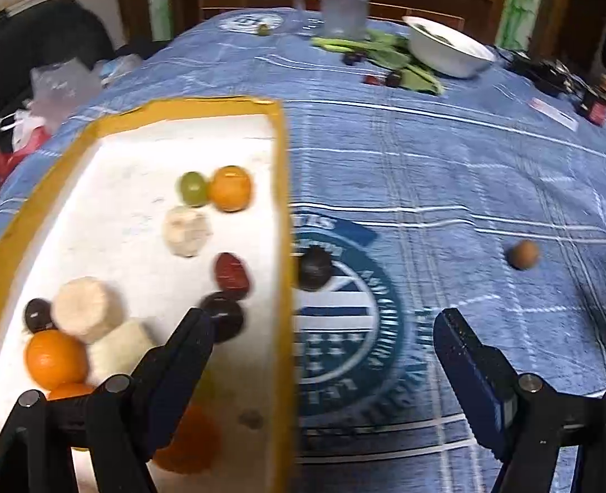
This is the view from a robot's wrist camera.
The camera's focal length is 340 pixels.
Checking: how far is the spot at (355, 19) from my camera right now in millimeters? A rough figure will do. 446 mm
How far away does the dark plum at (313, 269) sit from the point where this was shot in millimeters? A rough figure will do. 195 mm
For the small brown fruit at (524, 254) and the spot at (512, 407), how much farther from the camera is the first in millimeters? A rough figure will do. 141 mm
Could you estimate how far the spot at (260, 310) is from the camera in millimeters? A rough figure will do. 192 mm
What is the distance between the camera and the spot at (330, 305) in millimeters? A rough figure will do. 198 mm
